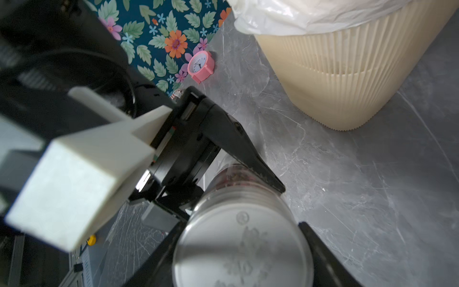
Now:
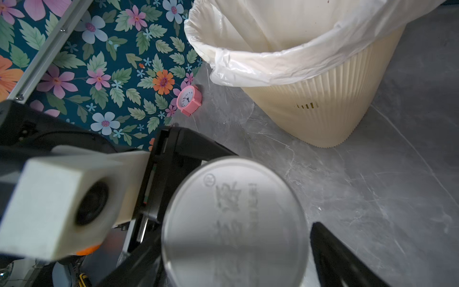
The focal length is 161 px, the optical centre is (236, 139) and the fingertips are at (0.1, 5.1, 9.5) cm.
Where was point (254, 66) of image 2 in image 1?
[292, 3]
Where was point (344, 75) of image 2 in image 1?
[395, 29]
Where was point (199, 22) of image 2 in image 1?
out of view
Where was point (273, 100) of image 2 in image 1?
[298, 63]
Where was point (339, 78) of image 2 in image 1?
[387, 33]
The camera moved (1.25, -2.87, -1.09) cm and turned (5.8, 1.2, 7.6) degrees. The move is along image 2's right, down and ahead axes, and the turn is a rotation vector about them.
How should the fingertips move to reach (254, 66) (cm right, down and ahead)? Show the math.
In image 1: (292, 3)
Lens distortion: small
With the camera's turn undone = (292, 3) rotated by (-5.8, -1.2, -7.6) degrees = (268, 24)
Parallax in y = 24 - 66 = -42 px
Pixels from centre = 24 - 139 = -115 px
Depth = (focal length * move down - pixels from centre * move ahead) / parallax = (161 * (-2.87) - (-115) * (-1.09)) / (-42) = (-462.07 - 125.35) / (-42) = -587.42 / (-42) = 14.0 cm
Right of the camera ~ 1.5 cm
Down from the camera ~ -6.0 cm
Offset = (right, down, depth) - fingertips = (1.5, -6.0, 14.0) - (0.1, 5.1, 9.5) = (1.4, -11.1, 4.5) cm
Between the fingers? no
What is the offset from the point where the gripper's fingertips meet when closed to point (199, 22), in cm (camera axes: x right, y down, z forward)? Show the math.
In image 1: out of view, so can't triangulate
Estimated depth ~ 23.1 cm
Right of the camera ~ -5.4 cm
Down from the camera ~ -15.8 cm
Offset = (right, down, depth) - fingertips = (-5.4, -15.8, 23.1) - (0.1, 5.1, 9.5) = (-5.5, -20.9, 13.6) cm
Between the fingers? no
